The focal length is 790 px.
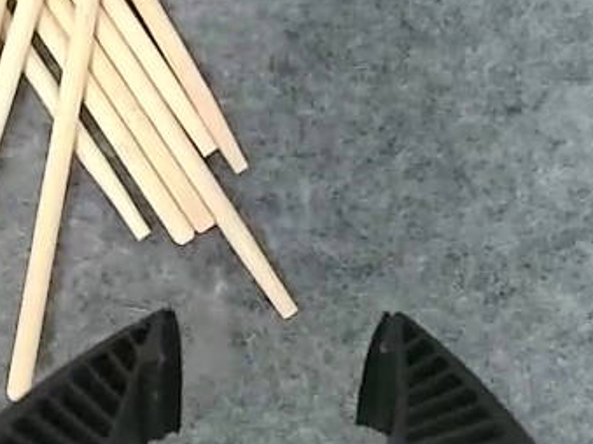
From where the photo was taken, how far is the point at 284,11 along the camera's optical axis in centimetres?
20.3

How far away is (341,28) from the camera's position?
20.4cm

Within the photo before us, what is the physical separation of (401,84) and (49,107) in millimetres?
90

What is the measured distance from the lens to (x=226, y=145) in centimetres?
19.9

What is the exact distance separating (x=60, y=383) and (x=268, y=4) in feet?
0.409

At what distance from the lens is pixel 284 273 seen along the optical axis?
0.667 ft

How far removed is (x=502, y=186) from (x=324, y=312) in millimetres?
55

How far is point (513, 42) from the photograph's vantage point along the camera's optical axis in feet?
0.681

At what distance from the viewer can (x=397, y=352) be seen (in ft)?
0.404

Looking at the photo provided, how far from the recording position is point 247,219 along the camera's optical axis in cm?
20.3

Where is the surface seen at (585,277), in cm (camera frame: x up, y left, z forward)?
(-1.4, -7.2, 20.9)

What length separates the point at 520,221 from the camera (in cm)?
20.8

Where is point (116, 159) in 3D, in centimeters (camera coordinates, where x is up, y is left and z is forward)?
(1.6, 4.6, 20.0)

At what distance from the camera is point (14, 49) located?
7.59 inches

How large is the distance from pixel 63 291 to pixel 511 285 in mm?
114

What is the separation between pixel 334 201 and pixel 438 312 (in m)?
0.038

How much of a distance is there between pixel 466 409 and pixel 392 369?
0.014m

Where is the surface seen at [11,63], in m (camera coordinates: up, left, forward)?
(0.040, 0.071, 0.193)
